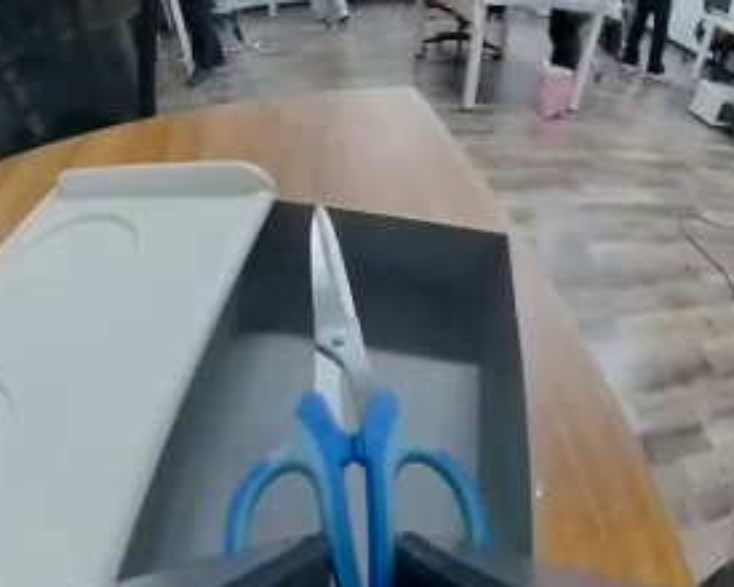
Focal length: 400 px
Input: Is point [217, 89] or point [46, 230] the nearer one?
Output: Point [46, 230], by the look of it.
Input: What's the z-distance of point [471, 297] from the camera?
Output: 8.8 in, roughly.
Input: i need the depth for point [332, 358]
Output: It's about 4.9 in away.
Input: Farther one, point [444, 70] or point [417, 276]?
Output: Point [444, 70] is deeper.
